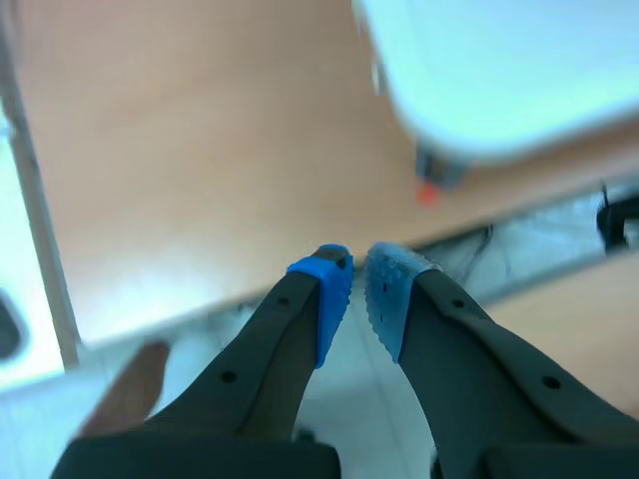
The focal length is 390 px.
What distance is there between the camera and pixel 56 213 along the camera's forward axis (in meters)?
0.54

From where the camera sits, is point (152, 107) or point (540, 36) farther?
point (152, 107)

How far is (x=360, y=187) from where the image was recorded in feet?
1.48

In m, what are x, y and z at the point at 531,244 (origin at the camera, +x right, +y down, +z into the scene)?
(0.529, -0.005, 0.988)

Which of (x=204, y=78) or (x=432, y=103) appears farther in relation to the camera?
(x=204, y=78)

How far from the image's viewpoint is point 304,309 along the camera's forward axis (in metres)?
0.09

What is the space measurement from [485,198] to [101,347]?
517mm

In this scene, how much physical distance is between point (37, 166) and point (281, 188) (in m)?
0.37

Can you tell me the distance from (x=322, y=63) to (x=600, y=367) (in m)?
0.44

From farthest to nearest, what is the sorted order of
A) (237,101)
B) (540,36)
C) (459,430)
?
(237,101), (540,36), (459,430)

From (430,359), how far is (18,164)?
25.89 inches

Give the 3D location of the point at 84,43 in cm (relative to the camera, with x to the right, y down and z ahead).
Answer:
(-33.2, -28.5, 54.1)

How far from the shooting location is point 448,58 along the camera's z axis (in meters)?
0.22

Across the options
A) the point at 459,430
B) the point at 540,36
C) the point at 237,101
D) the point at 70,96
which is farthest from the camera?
the point at 70,96

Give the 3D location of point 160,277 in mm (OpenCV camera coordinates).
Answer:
(-209, 40, 503)

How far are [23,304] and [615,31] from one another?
683 mm

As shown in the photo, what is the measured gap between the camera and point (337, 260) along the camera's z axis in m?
0.11

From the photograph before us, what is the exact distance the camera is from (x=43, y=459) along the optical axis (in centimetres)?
134.4

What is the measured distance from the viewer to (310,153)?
1.527 feet

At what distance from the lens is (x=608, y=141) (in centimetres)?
40.0

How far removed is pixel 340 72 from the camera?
1.516 feet

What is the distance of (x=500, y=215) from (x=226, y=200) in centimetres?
31.9

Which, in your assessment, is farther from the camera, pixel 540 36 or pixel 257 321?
pixel 540 36
